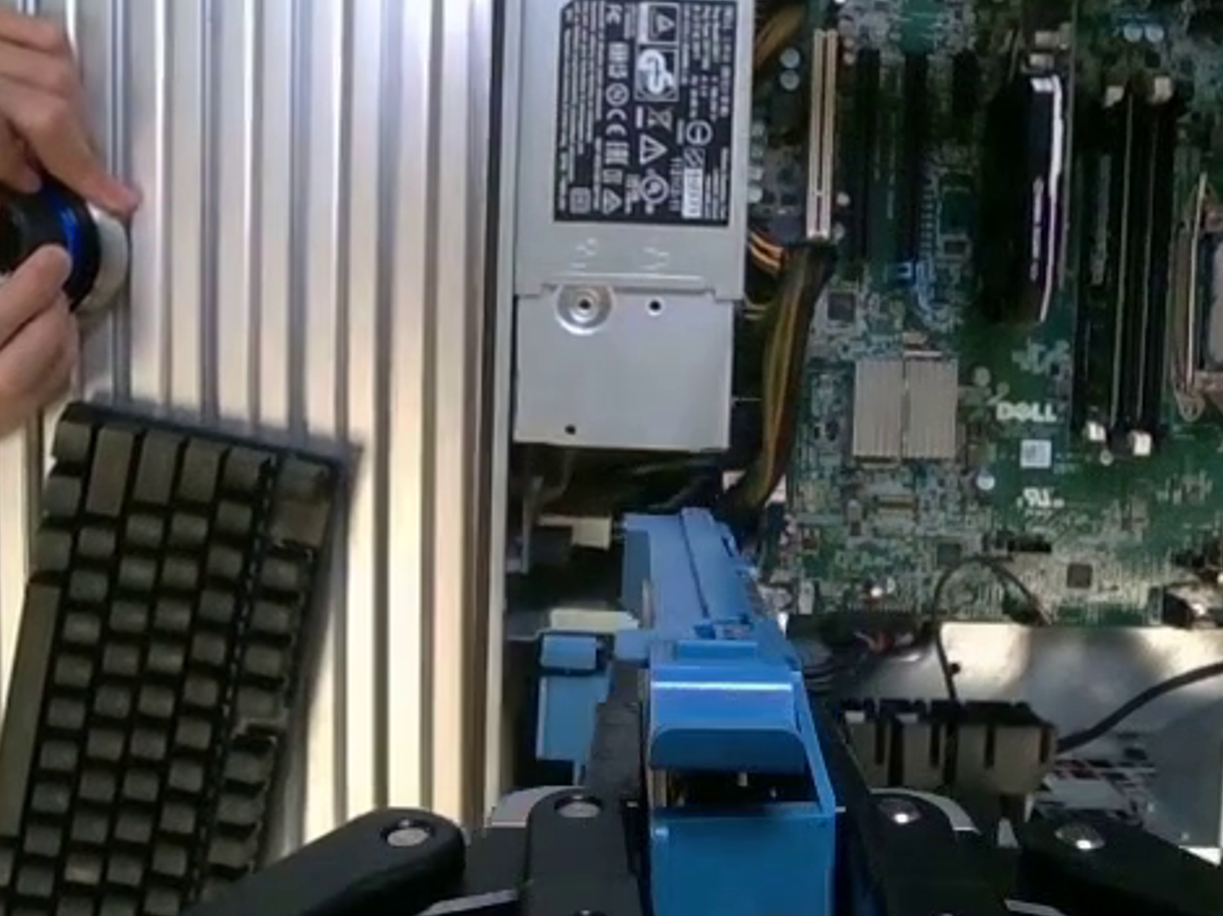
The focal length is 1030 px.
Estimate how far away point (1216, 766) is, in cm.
37.8
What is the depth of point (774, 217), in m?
0.439
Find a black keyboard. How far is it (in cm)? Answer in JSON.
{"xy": [144, 698], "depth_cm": 44.2}
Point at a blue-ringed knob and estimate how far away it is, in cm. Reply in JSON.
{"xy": [58, 232], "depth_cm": 42.6}
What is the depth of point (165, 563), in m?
0.441
